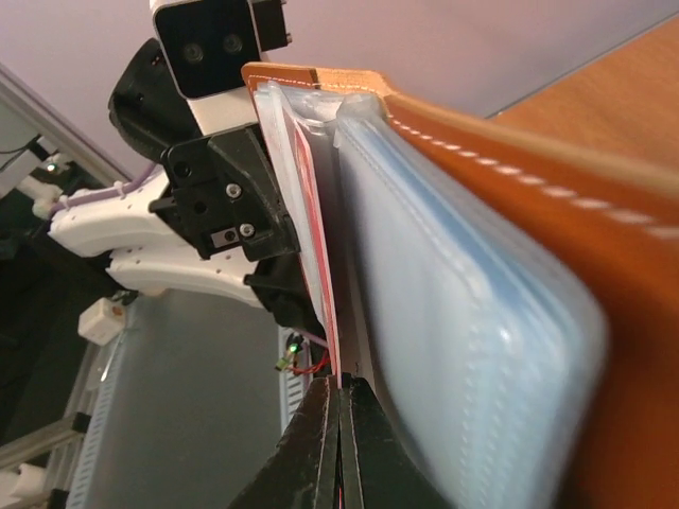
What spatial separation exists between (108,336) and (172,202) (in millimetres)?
559

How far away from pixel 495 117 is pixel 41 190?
3.927 ft

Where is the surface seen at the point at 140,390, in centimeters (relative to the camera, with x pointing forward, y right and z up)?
(65.6, -31.0, -22.1)

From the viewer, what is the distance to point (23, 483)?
64.3 cm

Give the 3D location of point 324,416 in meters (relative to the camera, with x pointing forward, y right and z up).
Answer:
(0.073, -0.002, -0.029)

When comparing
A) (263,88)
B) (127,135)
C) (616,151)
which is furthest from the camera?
(616,151)

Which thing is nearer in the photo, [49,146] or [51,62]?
[51,62]

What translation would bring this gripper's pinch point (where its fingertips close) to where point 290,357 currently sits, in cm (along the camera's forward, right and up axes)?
(40.6, -5.6, -9.4)

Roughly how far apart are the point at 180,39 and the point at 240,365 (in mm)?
476

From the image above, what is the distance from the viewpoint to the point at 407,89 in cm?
65.2

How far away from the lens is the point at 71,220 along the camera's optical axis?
42.0cm

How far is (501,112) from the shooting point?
2.031 feet

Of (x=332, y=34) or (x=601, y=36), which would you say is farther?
(x=601, y=36)

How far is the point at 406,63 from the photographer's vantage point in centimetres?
62.3

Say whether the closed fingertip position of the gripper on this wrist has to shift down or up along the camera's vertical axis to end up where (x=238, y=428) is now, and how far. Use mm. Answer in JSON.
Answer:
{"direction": "down", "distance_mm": 186}

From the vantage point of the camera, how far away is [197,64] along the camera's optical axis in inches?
7.33

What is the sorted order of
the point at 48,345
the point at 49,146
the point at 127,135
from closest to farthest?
the point at 127,135 < the point at 49,146 < the point at 48,345

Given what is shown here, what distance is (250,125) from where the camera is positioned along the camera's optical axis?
0.20 meters

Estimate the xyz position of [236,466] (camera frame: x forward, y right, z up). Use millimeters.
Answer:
(484, -117, -251)

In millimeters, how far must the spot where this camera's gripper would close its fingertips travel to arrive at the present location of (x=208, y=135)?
151

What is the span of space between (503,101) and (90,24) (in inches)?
24.22

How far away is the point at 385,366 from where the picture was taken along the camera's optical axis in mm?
106

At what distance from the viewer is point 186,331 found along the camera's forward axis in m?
0.69

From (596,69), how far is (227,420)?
682mm

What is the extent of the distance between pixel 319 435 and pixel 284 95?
0.09 metres

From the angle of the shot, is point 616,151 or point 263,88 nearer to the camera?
point 263,88

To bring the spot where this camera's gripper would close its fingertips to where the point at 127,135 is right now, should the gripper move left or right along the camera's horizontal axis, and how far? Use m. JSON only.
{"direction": "left", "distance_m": 0.135}
